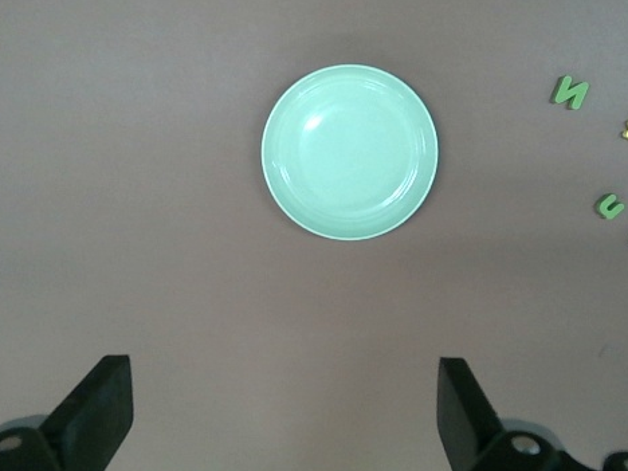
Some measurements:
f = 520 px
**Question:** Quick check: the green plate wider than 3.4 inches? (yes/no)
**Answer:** Yes.

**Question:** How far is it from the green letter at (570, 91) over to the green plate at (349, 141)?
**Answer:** 10.1 inches.

